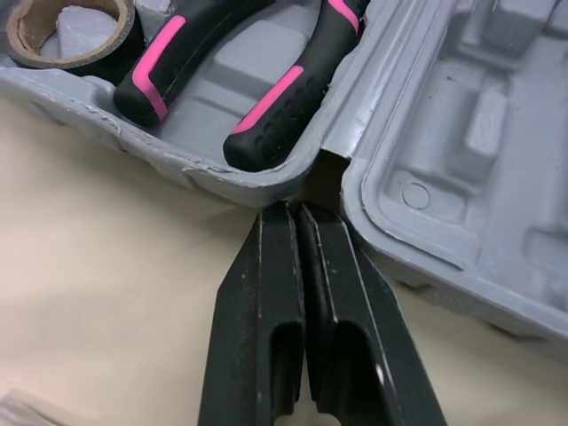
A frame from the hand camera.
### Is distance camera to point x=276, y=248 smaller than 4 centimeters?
Nope

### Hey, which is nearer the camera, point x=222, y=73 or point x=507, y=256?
That would be point x=507, y=256.

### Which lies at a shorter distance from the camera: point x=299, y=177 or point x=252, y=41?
Point x=299, y=177, it seems.

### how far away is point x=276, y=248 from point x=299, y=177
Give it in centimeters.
2.0 centimeters

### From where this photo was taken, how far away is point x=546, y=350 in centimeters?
Roughly 8.1 centimeters from the viewpoint.

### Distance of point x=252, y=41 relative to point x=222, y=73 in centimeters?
Roughly 1.6 centimeters in a straight line.

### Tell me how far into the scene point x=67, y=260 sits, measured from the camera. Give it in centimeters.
Approximately 9.8 centimeters.

